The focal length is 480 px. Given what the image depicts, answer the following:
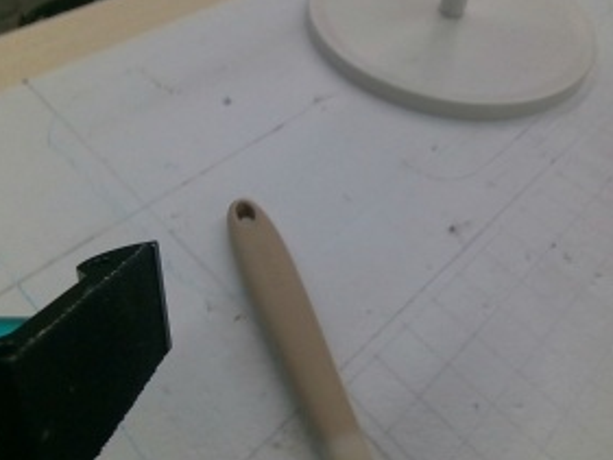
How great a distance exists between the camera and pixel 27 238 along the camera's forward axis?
0.233m

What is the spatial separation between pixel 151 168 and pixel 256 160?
0.055m

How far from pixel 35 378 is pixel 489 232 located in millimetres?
221

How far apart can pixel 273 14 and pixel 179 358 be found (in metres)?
0.260

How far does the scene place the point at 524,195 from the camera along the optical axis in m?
0.252

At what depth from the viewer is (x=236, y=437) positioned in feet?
0.594

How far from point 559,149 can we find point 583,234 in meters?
0.063

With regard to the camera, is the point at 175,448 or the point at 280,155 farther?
the point at 280,155

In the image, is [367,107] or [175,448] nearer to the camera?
[175,448]

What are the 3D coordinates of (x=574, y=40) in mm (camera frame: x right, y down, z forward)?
(191, -135, 322)

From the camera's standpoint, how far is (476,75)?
0.295 meters

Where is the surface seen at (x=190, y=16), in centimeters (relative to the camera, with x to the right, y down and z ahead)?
(-8.1, -15.2, 34.5)

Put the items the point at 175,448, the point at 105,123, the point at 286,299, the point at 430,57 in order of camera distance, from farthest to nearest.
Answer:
the point at 430,57, the point at 105,123, the point at 286,299, the point at 175,448

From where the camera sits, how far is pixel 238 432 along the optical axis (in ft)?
0.596

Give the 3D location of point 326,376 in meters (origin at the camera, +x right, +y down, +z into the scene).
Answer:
(0.008, 0.059, 0.190)

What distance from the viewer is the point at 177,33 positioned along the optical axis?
33.2cm

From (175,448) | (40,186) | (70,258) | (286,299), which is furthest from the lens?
(40,186)

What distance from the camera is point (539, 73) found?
298 mm

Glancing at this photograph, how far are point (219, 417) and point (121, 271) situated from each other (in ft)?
0.434

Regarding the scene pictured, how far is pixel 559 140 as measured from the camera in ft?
0.912

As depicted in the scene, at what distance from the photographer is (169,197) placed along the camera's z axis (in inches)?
9.78

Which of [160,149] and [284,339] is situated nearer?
[284,339]

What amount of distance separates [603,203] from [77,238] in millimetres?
274
